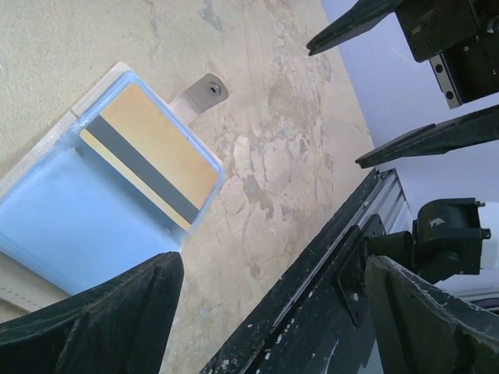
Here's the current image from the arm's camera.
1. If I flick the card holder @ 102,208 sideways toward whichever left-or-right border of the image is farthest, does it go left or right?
Right
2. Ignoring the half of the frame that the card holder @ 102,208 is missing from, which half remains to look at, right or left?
Left
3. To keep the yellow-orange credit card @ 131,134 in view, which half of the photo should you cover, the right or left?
Right
